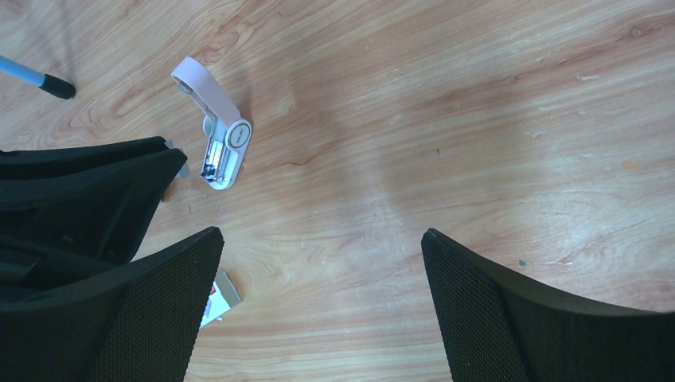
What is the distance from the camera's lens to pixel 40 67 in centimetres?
39.6

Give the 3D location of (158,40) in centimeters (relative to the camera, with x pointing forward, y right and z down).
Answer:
(30.9, -16.0, -13.6)

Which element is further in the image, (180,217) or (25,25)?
(25,25)

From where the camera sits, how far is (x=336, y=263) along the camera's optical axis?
0.831 feet

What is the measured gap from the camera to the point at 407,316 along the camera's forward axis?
23.3cm

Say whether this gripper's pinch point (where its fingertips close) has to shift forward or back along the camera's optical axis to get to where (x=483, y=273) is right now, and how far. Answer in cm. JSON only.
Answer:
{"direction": "back", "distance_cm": 5.6}

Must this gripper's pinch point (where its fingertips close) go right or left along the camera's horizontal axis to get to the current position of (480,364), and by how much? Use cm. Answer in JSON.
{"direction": "right", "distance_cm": 4.5}

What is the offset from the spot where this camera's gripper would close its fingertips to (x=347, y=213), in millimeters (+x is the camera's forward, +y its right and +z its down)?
(96, 15, -2)

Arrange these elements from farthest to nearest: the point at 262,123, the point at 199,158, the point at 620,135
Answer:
1. the point at 199,158
2. the point at 262,123
3. the point at 620,135

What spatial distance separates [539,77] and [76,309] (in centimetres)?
22.0

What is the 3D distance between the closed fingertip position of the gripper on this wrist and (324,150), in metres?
0.110

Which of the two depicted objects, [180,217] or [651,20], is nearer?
[651,20]

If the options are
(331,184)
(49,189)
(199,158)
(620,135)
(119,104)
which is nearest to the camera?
(49,189)

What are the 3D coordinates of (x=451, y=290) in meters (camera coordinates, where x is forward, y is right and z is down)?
(0.113, 0.039, 0.033)

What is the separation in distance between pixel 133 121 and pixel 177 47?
91mm

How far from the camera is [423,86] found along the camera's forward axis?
21.4 cm

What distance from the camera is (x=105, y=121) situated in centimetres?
35.5

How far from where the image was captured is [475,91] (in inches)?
7.93

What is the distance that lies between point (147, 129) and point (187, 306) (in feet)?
0.876

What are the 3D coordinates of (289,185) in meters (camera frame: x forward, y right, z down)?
(0.264, -0.035, -0.003)

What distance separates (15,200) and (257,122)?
16.1cm

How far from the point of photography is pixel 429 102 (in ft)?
0.700

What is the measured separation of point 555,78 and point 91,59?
0.418m

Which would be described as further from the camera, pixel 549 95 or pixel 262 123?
pixel 262 123

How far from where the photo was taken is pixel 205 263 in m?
0.131

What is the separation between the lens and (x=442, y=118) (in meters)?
0.211

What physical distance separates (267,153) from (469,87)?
0.152 metres
